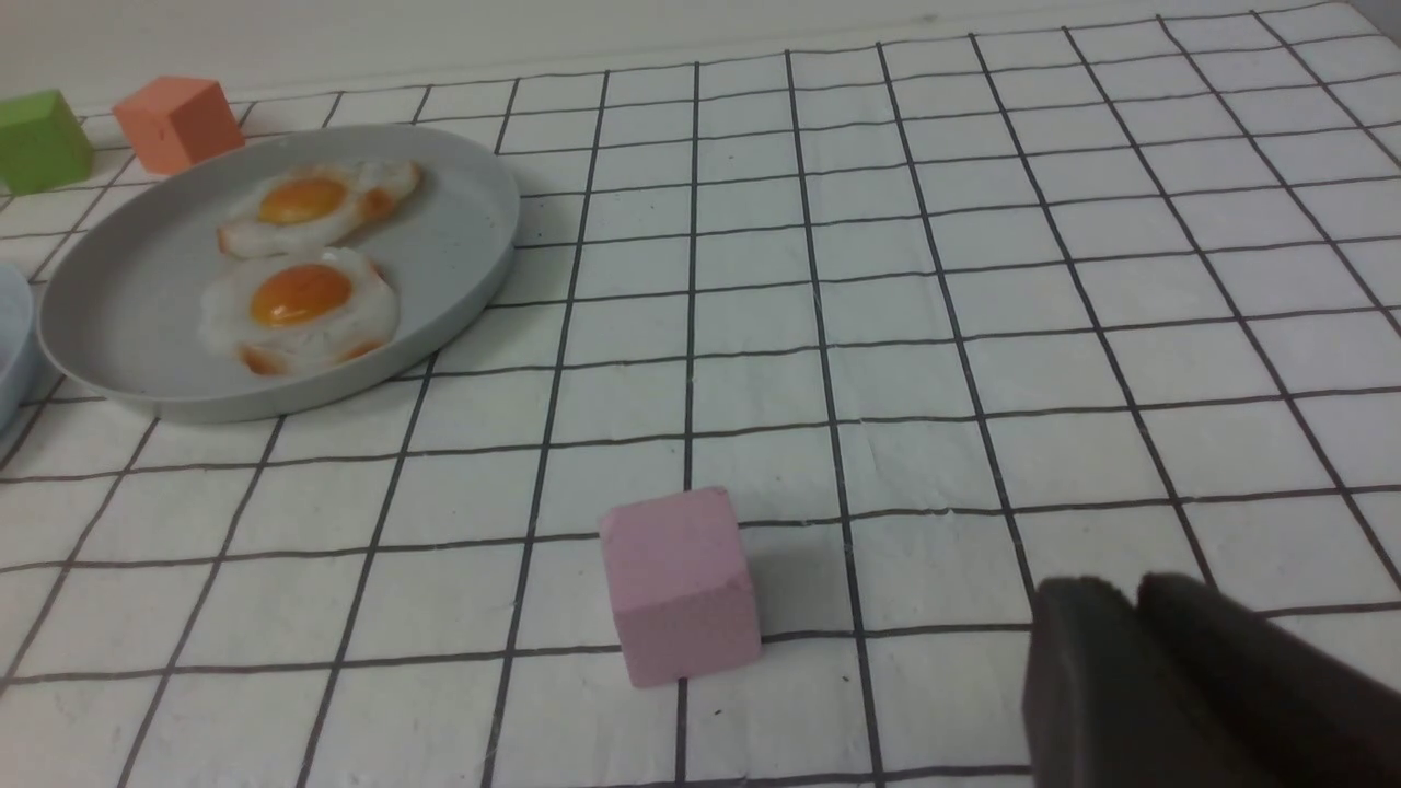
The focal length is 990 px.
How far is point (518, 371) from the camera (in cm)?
36.3
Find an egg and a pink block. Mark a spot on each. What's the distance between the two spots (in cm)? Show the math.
Egg: pixel (309, 206), depth ≈ 43.3 cm
Pink block: pixel (673, 554), depth ≈ 24.7 cm
Difference in the image plane ≈ 20.8 cm
Depth difference = 43.3 - 24.7 = 18.6 cm
Distance = √(difference in the image plane² + depth difference²) = √(20.8² + 18.6²) = 27.9 cm
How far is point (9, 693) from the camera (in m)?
0.280
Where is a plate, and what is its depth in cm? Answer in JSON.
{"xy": [118, 308], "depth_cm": 40.5}
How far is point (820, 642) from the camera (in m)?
0.269
